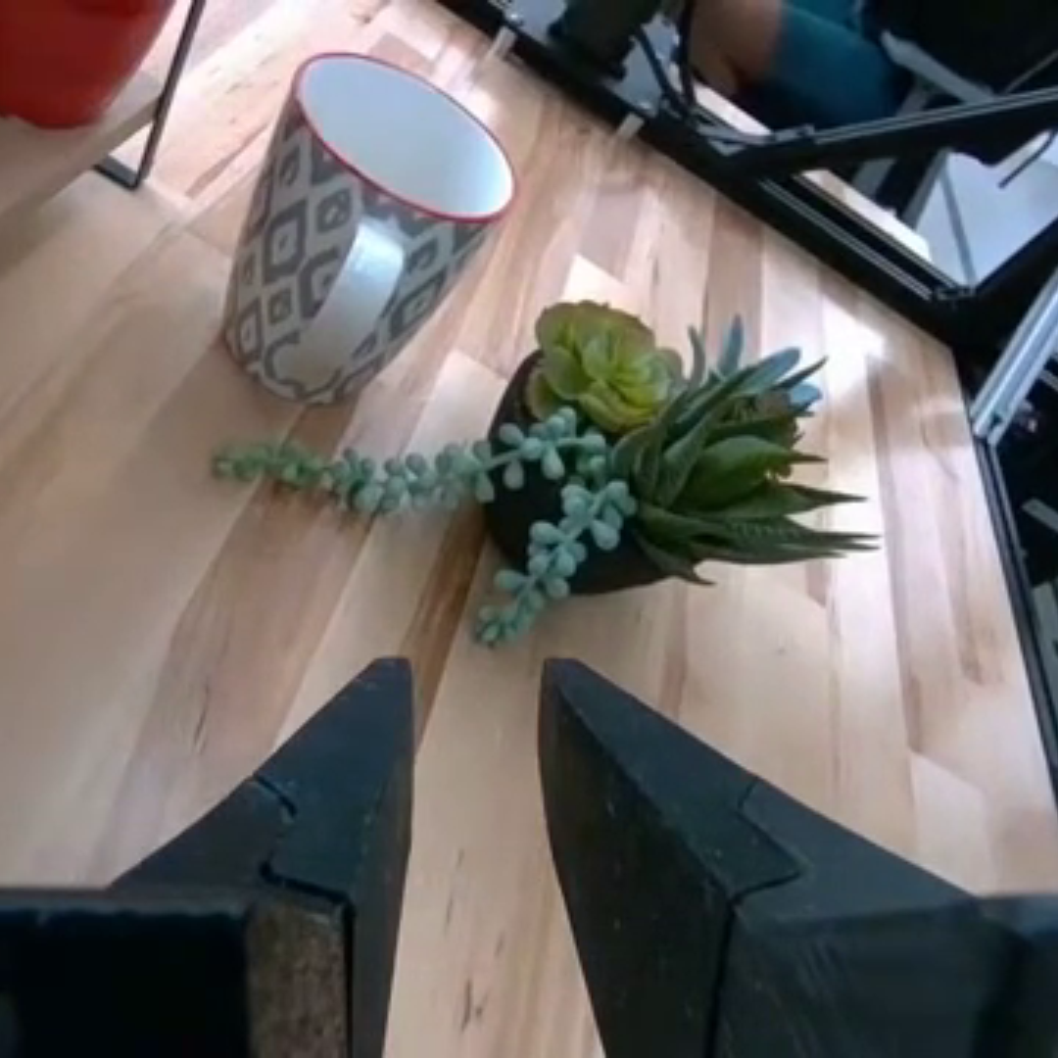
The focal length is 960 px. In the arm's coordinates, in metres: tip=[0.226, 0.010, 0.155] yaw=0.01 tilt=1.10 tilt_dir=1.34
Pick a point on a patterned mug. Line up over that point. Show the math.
Patterned mug: at (348, 218)
Going straight down, the gripper lands at: (143, 1024)
Error right in the picture: about 0.004 m
Error up in the picture: about 0.211 m
Picture right, in the arm's axes = (cos(yaw), sin(yaw)) = (cos(0.01), sin(0.01)) = (1.000, 0.010)
Picture up, in the arm's axes = (-sin(yaw), cos(yaw)) = (-0.010, 1.000)
Move = error right * picture right + error up * picture up = 0.004 * (1.000, 0.010) + 0.211 * (-0.010, 1.000) = (0.002, 0.211) m
Goal = tip + move = (0.226, 0.010) + (0.002, 0.211) = (0.228, 0.221) m
Distance to move = sqrt(0.002^2 + 0.211^2) = 0.211 m
Lined up already (within 0.02 m)? 0.211 >= 0.02, so no
